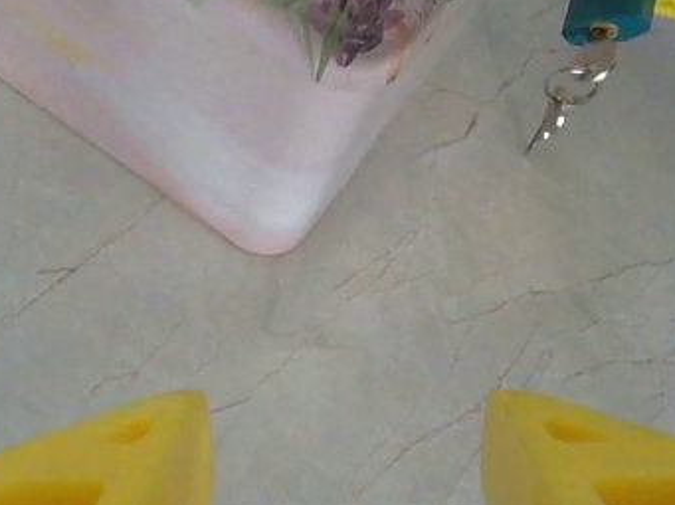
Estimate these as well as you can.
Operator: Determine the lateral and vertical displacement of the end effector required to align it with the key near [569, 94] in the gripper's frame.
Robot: Right 7.3 centimetres / down 2.4 centimetres
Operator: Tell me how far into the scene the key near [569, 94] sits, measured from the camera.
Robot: 24.9 centimetres
